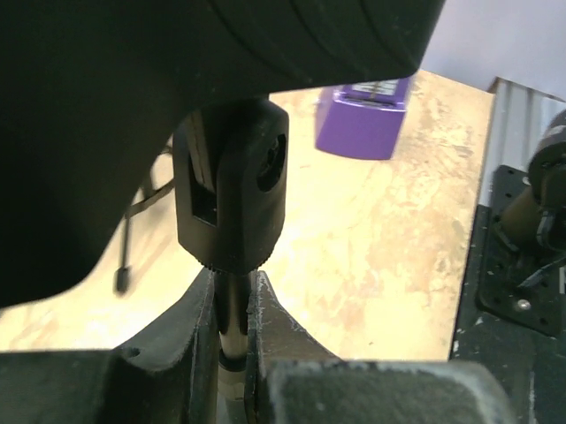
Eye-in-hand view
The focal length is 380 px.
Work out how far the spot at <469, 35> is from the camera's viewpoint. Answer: around 22.2 in
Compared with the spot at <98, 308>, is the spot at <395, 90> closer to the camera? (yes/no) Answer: no
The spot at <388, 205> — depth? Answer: around 16.5 in
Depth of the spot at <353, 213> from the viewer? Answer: around 15.9 in
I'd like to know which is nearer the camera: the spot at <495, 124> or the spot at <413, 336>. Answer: the spot at <413, 336>
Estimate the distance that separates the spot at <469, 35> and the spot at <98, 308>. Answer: around 23.5 in
